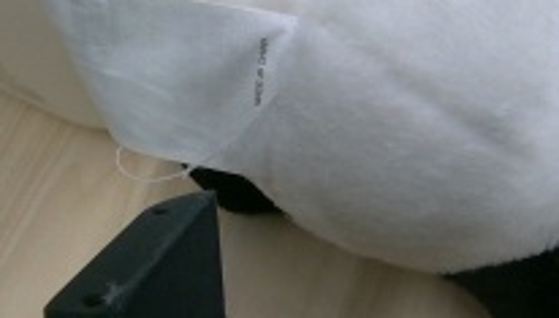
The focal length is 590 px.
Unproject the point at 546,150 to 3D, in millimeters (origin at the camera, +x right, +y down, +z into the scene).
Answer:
(56, -2, 116)

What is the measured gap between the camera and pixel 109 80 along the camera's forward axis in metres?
0.147

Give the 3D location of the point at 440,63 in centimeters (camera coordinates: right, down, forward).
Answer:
(3.2, -1.9, 11.5)

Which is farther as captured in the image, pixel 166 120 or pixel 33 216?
pixel 33 216

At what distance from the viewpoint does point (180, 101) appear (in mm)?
143

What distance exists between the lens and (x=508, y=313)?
6.23 inches

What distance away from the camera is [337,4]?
0.120 m

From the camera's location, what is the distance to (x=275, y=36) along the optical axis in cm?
12.5

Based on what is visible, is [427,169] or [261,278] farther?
[261,278]

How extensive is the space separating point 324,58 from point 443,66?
25 millimetres

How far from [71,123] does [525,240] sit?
7.48 inches

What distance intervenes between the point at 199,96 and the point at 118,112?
0.085ft

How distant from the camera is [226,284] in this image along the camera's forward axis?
209mm

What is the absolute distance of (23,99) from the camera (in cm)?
24.4

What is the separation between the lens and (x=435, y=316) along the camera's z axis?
18.7 cm

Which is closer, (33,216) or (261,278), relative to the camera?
(261,278)

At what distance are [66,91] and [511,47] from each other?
0.498 feet

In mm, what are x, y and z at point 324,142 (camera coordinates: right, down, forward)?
(10, -3, 129)

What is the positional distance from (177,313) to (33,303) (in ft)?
0.525

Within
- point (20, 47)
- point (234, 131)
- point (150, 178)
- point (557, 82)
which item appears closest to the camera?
point (557, 82)

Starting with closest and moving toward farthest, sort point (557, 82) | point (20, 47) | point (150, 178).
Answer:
1. point (557, 82)
2. point (20, 47)
3. point (150, 178)

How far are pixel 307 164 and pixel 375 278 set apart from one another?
80 mm

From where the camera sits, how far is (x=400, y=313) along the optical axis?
19.0cm
